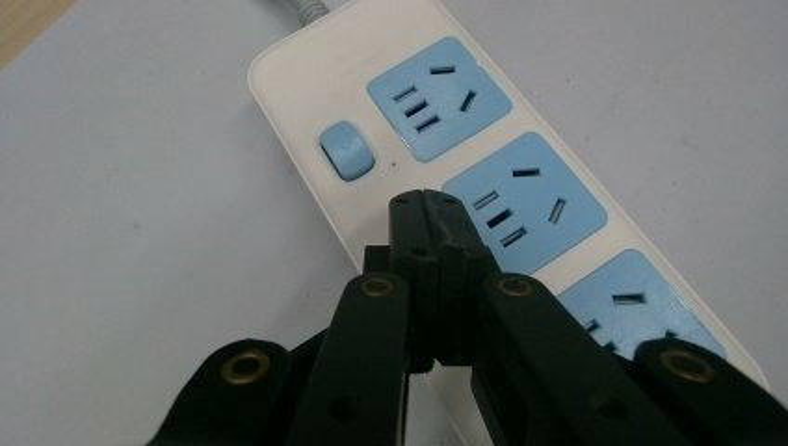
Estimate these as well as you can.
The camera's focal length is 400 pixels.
Find the distance between the blue switch seen at (342, 144) and the camera. A rough figure will do.
Approx. 5 in.
How far is the power strip seen at (400, 116) from where the picture was taken? A rough figure will do.
Approx. 5 in.
